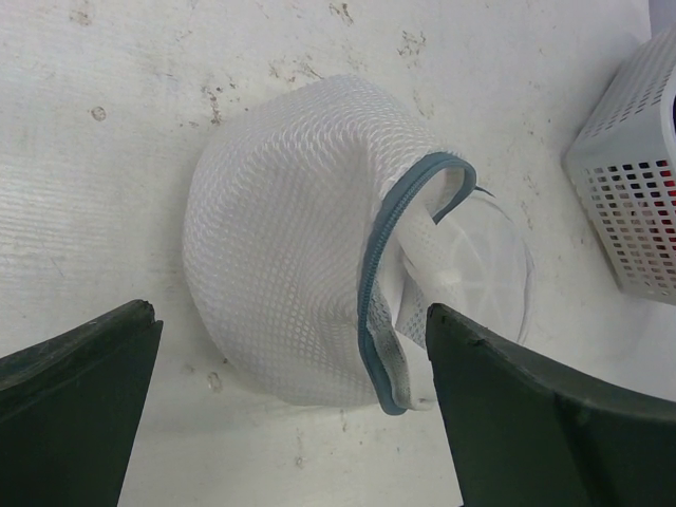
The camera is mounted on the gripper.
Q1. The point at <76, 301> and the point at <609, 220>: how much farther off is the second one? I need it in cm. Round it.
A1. About 29 cm.

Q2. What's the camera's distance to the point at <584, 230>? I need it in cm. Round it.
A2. About 51 cm.

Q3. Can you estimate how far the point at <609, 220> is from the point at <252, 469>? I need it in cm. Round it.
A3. About 44 cm.

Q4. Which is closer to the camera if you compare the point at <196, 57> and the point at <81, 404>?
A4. The point at <81, 404>.

